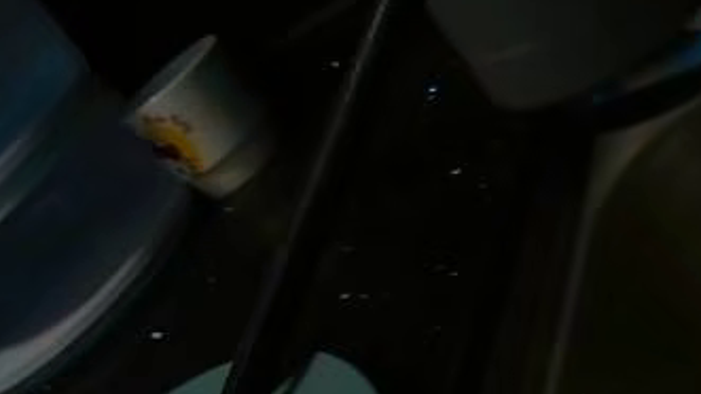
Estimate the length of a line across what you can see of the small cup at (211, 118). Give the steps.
Physical size ~ 7.1 cm
Endpoints: (164, 159), (246, 89)
Apparent size = sqrt((246 - 164)**2 + (159 - 89)**2) = 108 px
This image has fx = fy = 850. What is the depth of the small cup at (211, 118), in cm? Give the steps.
Distance from the camera = focal length * physical size / apparent size = 850 * 7.1 / 108 = 55.9 cm
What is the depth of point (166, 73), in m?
0.599
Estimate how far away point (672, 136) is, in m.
0.363
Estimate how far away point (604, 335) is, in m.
0.327
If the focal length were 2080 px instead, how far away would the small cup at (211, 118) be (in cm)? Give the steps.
Distance from the camera = focal length * physical size / apparent size = 2080 * 7.1 / 108 = 136.7 cm
